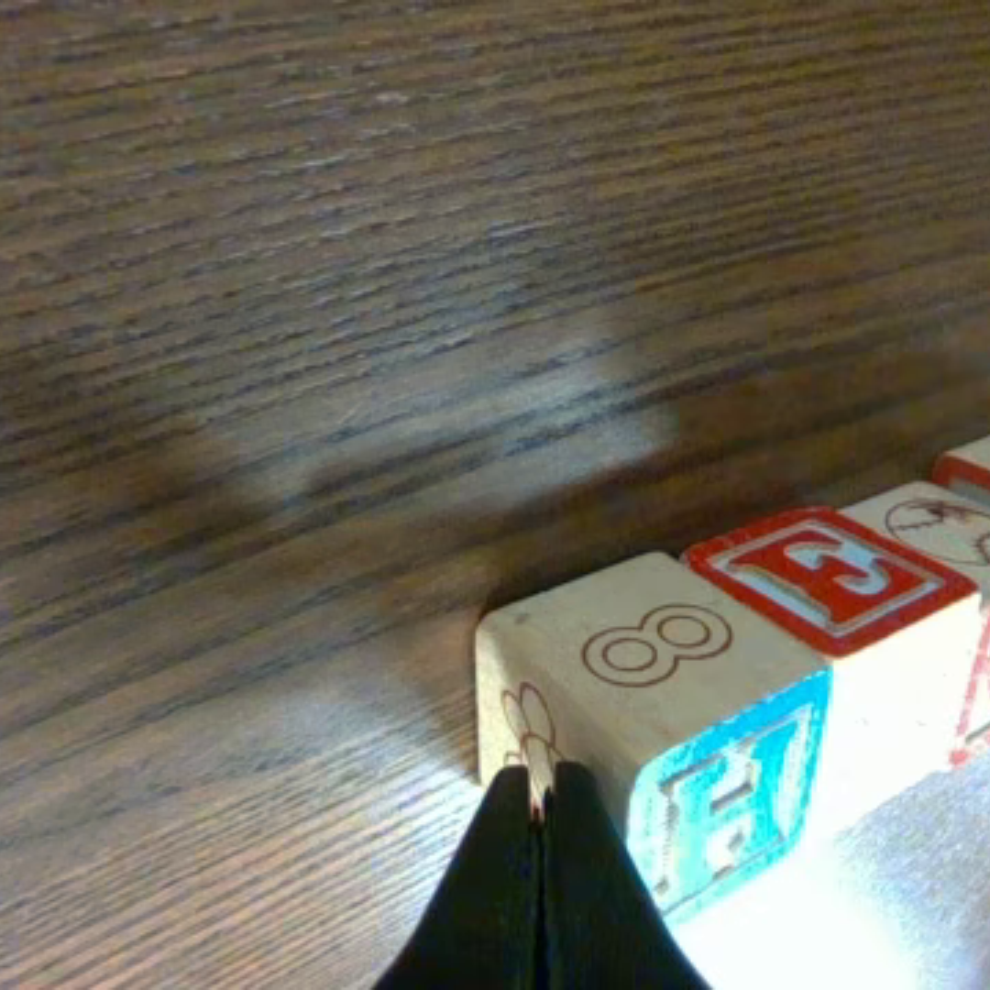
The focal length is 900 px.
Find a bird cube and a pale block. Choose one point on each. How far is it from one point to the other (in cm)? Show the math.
Bird cube: at (642, 683), depth ≈ 10.0 cm
Pale block: at (862, 595), depth ≈ 11.6 cm
Difference in the image plane ≈ 3.1 cm
Depth difference = 11.6 - 10.0 = 1.6 cm
Distance = √(difference in the image plane² + depth difference²) = √(3.1² + 1.6²) = 3.5 cm
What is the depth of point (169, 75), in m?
0.07
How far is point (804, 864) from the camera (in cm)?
18.6
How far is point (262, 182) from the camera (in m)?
0.08
